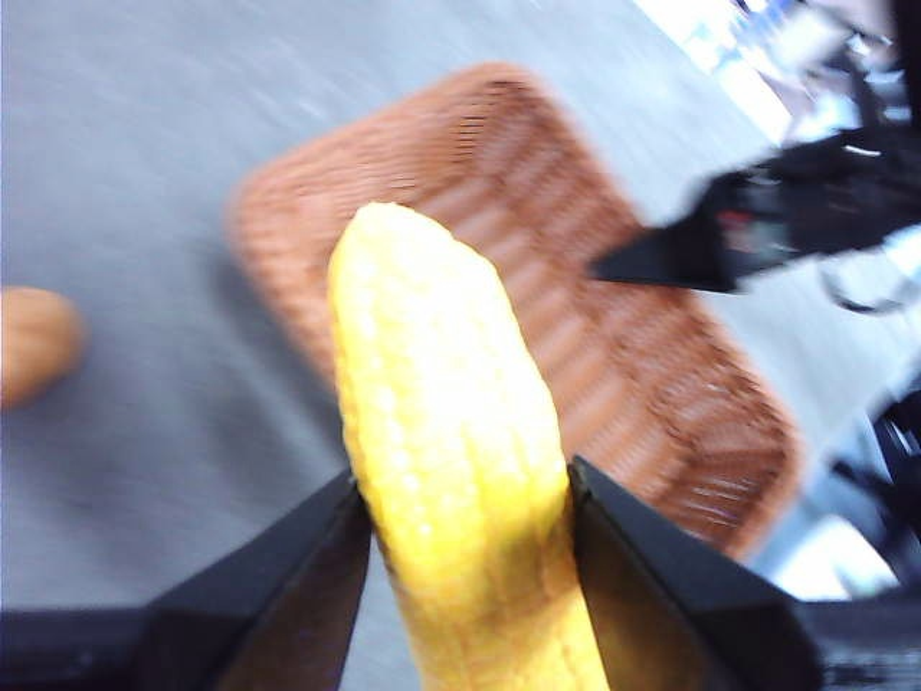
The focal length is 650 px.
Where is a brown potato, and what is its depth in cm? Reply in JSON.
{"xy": [43, 324], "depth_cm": 35.0}
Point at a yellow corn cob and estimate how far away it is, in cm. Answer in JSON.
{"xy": [449, 416], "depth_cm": 11.9}
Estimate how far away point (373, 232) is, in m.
0.126
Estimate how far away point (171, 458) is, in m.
0.383
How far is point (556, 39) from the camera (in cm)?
79.9
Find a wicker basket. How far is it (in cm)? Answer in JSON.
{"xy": [659, 402], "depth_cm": 48.5}
